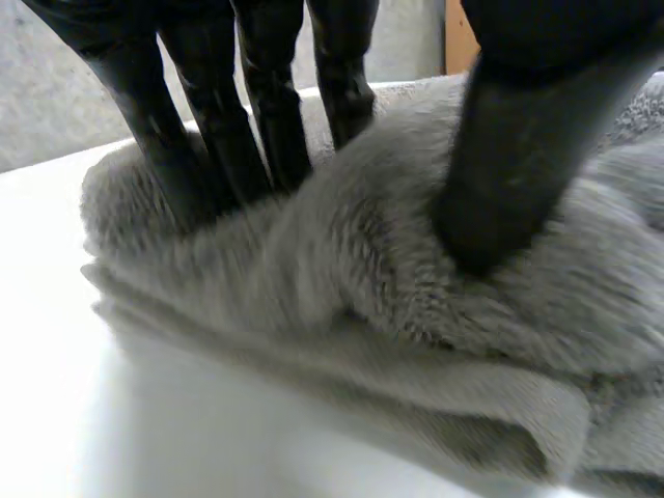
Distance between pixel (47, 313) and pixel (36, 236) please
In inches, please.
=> 4.9 in
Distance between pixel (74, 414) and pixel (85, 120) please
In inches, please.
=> 21.0 in
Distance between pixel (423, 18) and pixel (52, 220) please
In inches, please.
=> 43.5 in
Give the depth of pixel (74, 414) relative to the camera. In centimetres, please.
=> 18.4 cm
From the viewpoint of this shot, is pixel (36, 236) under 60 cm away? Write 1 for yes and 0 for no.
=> 1
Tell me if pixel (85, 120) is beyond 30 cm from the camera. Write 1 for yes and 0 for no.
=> 1
